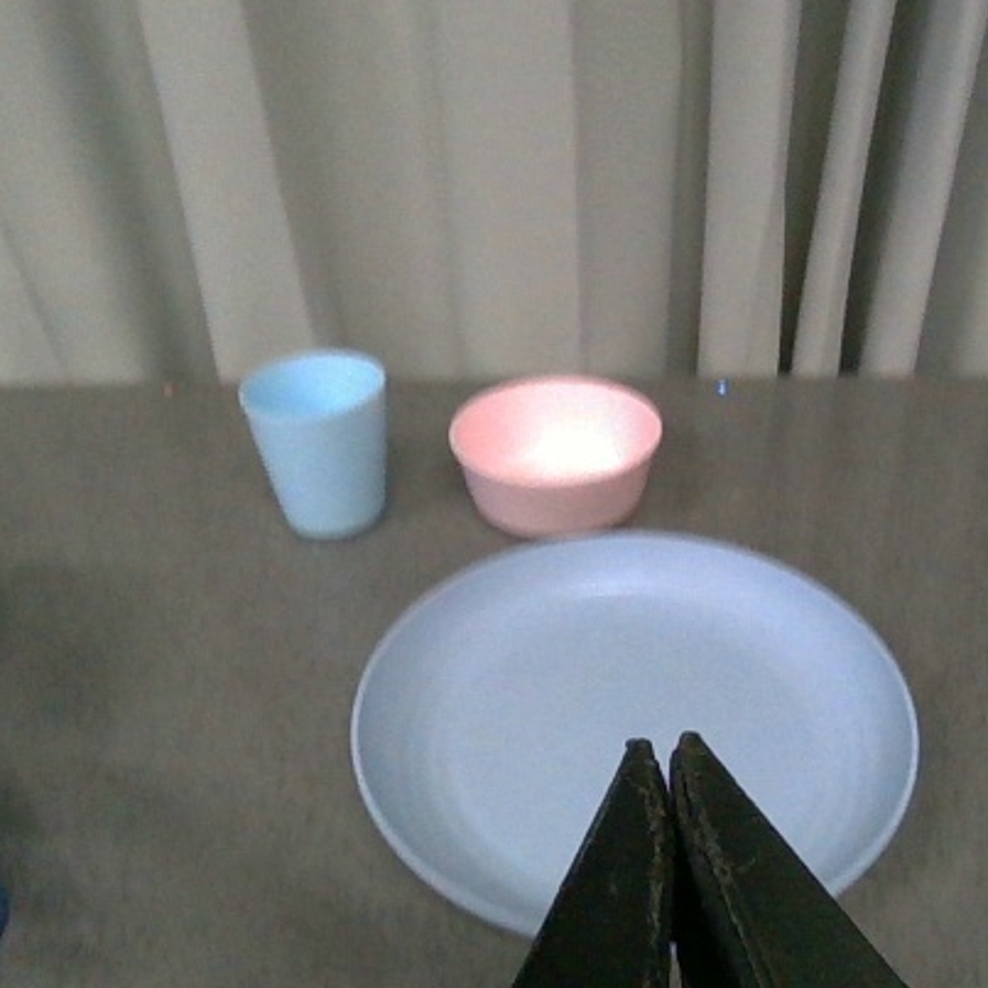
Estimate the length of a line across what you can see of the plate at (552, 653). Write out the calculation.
Real size: about 22.0 cm
Edge pixels: (353, 764), (905, 688)
Apparent size = sqrt((905 - 353)^2 + (764 - 688)^2) = 557 px
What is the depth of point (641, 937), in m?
0.071
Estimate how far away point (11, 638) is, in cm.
47.5
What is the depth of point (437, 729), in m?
0.406
